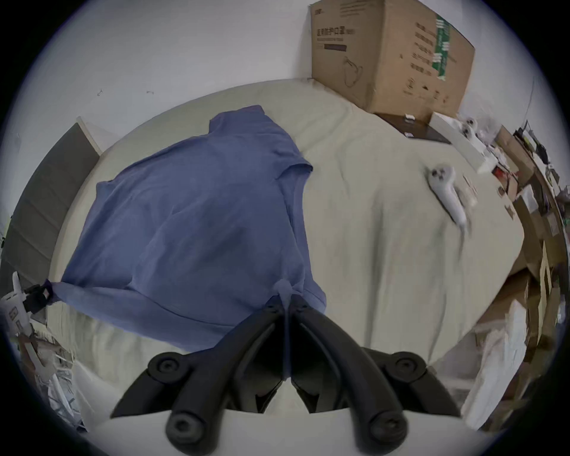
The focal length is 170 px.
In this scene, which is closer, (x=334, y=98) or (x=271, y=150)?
(x=271, y=150)

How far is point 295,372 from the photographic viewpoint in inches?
3.03

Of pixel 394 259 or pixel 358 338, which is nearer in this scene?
pixel 358 338

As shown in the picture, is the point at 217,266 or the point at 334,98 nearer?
the point at 217,266

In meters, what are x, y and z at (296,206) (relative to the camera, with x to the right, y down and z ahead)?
(0.015, -0.029, 0.220)

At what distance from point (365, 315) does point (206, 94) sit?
1105 millimetres

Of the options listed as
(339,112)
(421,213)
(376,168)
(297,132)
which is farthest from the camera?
(339,112)

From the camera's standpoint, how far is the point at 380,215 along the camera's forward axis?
211mm

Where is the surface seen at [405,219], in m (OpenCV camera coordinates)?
(0.175, -0.012, 0.205)

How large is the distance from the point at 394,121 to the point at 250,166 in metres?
0.475

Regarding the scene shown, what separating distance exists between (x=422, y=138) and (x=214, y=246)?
581mm

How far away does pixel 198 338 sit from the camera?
14.3 centimetres

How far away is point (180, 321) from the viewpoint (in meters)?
0.152

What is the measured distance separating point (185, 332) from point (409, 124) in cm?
73.3

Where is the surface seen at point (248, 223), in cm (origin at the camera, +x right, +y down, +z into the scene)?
(-4.7, -0.6, 20.9)

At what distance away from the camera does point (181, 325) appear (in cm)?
15.0

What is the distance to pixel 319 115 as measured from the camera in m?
0.374

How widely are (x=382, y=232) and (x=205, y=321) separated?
9.48 inches

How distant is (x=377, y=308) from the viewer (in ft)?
0.496

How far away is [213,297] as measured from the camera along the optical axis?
167mm

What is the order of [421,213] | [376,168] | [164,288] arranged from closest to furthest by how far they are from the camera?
[164,288]
[421,213]
[376,168]

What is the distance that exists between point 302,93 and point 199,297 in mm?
687

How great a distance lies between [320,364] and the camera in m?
0.056
